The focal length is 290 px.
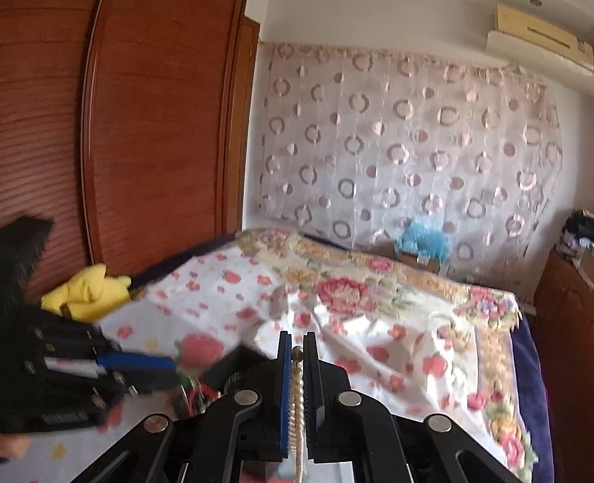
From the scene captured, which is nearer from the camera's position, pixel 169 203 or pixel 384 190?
pixel 169 203

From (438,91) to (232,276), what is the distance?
1.726m

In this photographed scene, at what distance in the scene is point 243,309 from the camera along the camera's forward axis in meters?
0.918

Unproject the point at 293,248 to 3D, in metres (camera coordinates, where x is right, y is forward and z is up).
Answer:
(-0.020, 1.425, -0.033)

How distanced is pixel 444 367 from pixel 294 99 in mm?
2023

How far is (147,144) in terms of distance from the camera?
3.045 ft

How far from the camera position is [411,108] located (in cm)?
169.9

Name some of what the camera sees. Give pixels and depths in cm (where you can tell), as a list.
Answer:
- wooden wardrobe [65, 118]
- box [233, 367]: 34.3 cm

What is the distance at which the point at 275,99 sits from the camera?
6.835ft

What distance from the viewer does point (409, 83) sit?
1.648 metres

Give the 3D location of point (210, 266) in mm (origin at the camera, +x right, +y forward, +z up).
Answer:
(-338, 1086, -92)

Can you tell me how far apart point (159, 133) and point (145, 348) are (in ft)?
2.867

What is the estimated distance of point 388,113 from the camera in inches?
69.95

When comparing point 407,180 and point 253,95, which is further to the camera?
point 253,95

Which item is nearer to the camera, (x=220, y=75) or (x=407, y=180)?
(x=220, y=75)

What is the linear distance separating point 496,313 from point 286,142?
72.21 inches

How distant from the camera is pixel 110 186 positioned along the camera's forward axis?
0.827 m

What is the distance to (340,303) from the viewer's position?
1063 mm
